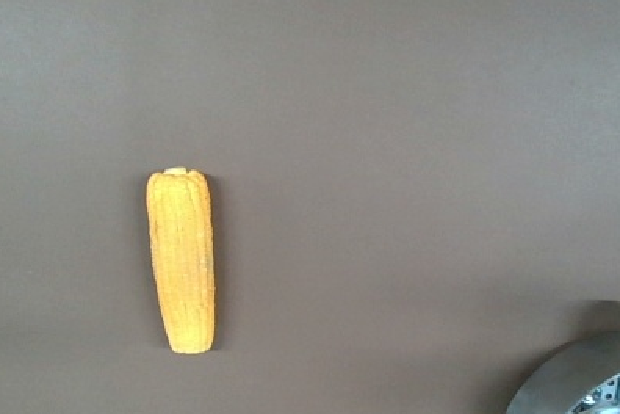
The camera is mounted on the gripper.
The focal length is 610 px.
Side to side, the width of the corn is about 4.8 centimetres.
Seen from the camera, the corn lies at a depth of 47.8 centimetres.
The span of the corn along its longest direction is 15.7 centimetres.
